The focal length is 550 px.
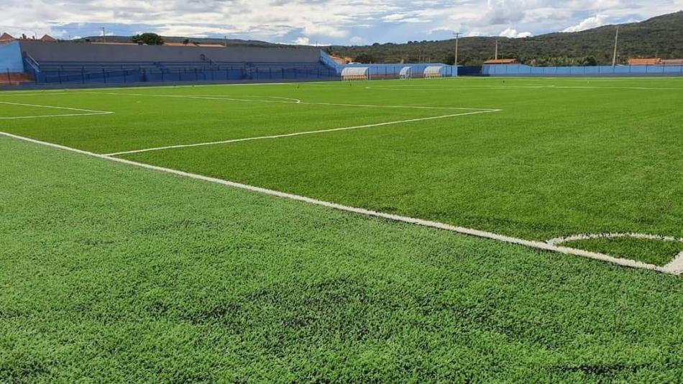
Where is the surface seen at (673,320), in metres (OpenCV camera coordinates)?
(1.47, 0.57, 2.44)

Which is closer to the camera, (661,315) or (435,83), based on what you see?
(661,315)

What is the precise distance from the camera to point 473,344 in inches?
88.6

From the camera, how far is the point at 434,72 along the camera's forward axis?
64125 mm

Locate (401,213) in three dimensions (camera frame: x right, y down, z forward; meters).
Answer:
(0.45, 0.17, 4.16)

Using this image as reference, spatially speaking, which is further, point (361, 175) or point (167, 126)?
point (167, 126)

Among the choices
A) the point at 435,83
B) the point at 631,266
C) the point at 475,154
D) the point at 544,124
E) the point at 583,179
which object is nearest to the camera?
the point at 631,266

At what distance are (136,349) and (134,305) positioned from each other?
0.44 meters

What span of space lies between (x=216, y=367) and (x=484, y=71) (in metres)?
74.2

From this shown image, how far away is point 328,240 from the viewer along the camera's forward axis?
3.57 meters

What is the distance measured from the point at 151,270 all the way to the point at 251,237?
2.42ft

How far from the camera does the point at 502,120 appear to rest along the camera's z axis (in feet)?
37.1

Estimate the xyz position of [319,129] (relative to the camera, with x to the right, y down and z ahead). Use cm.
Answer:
(-41, -116, 1017)

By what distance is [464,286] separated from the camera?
9.21 ft

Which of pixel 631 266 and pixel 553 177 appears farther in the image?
pixel 553 177

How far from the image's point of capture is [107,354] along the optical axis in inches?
86.9

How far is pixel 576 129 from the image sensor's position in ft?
31.1

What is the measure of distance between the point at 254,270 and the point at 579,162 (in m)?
4.57

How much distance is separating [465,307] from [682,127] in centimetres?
920

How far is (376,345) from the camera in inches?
89.0

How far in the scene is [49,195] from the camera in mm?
4770

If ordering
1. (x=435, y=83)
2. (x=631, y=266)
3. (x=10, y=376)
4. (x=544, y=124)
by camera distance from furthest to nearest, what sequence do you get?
(x=435, y=83), (x=544, y=124), (x=631, y=266), (x=10, y=376)

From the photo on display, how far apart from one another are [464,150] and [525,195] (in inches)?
99.7
